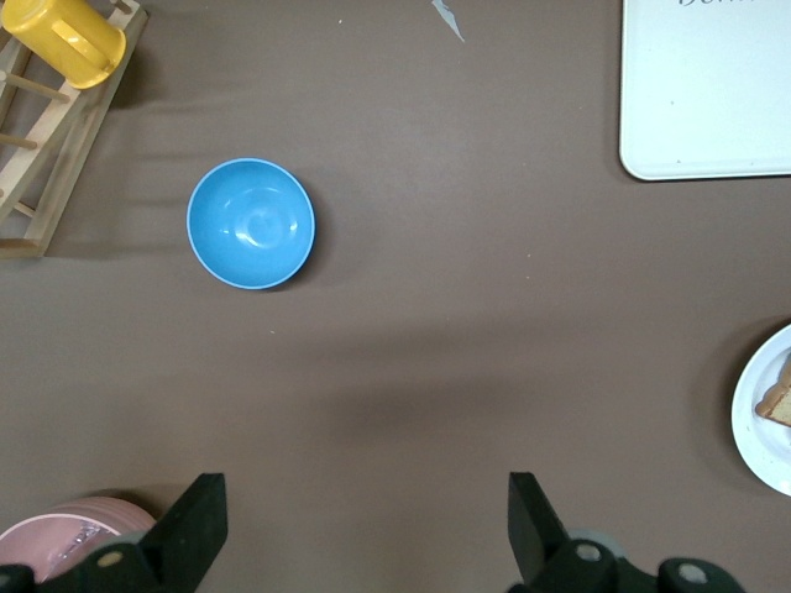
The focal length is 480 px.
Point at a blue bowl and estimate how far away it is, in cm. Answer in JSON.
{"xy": [251, 221], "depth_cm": 53.3}
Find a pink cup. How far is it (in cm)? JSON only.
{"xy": [51, 542], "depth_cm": 56.1}
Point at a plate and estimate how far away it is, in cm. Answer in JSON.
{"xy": [761, 439], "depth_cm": 54.8}
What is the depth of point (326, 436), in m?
0.575
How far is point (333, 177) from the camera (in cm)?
53.3
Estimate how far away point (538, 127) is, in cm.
51.9
